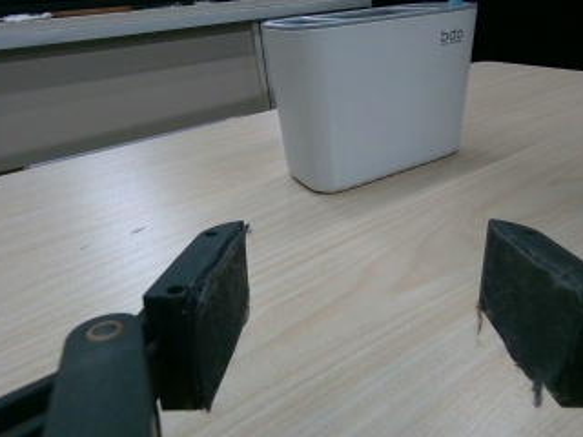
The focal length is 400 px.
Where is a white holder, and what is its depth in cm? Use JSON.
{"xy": [368, 90], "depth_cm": 25.5}
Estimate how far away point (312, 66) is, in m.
0.234
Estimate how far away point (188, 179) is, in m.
0.326
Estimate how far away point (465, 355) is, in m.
0.159
